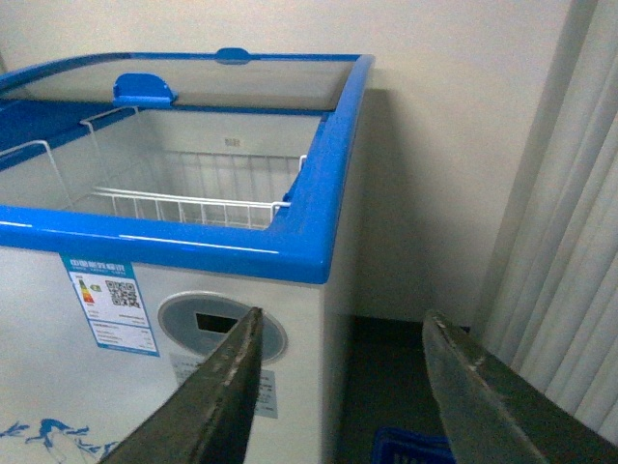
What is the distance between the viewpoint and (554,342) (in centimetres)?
59.1

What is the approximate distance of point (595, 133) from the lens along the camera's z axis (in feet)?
1.66

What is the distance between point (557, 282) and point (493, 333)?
25.6 centimetres

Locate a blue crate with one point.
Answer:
(415,450)

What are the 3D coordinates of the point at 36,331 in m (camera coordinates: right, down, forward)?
(-0.272, 0.094, 0.380)

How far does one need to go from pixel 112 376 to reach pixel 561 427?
1.407 ft

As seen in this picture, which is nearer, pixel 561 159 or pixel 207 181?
pixel 561 159

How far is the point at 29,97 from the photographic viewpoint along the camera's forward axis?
55.1cm

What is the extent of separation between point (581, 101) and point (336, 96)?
0.34 m

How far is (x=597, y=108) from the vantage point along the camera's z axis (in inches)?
19.70

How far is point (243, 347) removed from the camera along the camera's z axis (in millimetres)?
80

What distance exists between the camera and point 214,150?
0.87 metres

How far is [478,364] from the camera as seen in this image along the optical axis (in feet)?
0.24

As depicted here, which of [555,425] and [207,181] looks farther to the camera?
[207,181]

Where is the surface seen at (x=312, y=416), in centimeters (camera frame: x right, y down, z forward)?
(0.3, 17.1, 36.4)

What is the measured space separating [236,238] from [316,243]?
6.0 cm

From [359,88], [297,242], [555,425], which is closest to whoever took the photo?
[555,425]

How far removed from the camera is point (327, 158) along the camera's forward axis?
36.8 cm

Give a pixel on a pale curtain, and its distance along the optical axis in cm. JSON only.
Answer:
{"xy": [569, 242], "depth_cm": 56.4}
